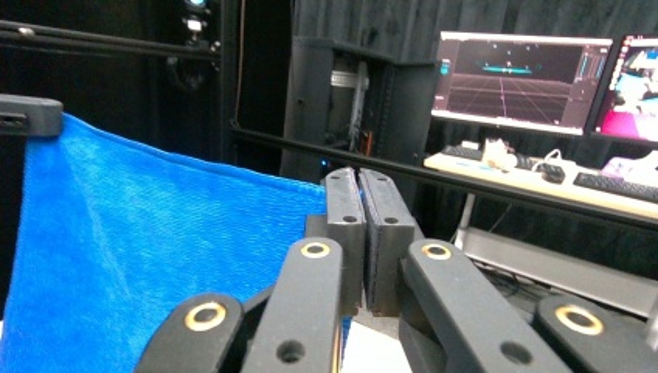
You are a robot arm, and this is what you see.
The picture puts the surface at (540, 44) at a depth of 1.27 m.
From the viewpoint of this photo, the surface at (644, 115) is 1.14 m away.
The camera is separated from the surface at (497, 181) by 1.04 m.
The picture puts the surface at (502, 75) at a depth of 1.35 m.
